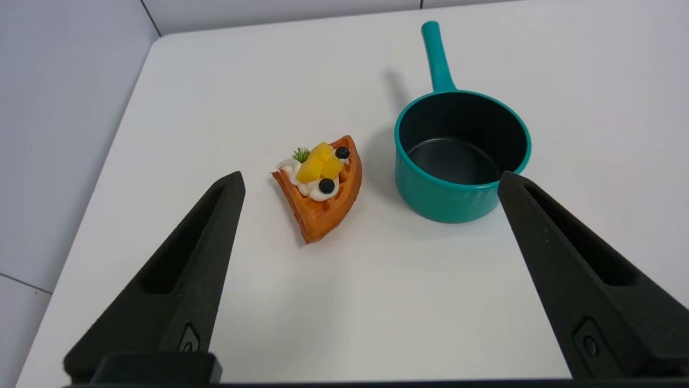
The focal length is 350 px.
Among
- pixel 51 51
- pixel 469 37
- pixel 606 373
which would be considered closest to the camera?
pixel 606 373

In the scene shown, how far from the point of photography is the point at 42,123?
0.318 meters

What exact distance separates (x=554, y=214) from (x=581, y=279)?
0.94 inches

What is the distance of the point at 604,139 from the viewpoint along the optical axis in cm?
36.3

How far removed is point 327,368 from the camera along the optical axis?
259 millimetres

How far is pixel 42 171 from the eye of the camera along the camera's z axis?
316mm

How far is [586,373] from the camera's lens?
78 millimetres

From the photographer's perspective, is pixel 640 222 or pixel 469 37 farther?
pixel 469 37

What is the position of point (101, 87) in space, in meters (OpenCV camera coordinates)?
(-0.289, -0.130, 0.400)

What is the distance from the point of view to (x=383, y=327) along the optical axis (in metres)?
0.273

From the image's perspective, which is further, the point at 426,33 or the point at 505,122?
the point at 426,33

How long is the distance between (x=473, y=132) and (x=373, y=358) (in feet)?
0.757

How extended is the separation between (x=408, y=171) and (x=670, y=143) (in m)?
0.292

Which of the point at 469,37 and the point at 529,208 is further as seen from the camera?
the point at 469,37

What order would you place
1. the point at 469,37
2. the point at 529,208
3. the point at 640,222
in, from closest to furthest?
1. the point at 529,208
2. the point at 640,222
3. the point at 469,37

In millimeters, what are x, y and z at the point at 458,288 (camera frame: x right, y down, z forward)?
(90, 74, 286)

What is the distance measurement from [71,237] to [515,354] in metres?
0.417

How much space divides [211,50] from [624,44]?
555 mm

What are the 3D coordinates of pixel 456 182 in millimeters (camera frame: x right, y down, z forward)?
(104, -16, 338)

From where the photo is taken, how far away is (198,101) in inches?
17.04

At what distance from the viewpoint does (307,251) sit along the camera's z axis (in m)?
0.312

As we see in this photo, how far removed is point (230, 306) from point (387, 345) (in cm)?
13.2

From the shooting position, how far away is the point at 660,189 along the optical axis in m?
0.326
